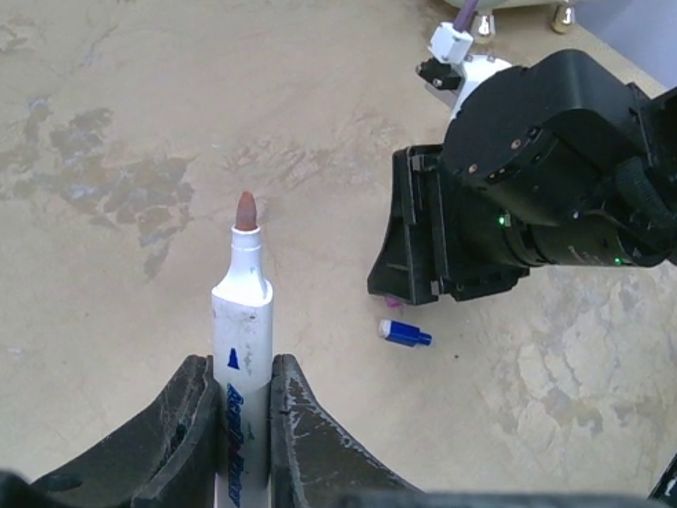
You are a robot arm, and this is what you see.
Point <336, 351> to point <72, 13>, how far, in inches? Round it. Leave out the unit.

16

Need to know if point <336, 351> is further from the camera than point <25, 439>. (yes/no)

yes

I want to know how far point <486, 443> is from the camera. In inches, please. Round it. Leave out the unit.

17

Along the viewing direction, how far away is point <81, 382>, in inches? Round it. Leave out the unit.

15

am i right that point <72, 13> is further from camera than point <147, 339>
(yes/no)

yes

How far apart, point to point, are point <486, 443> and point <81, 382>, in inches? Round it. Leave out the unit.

11

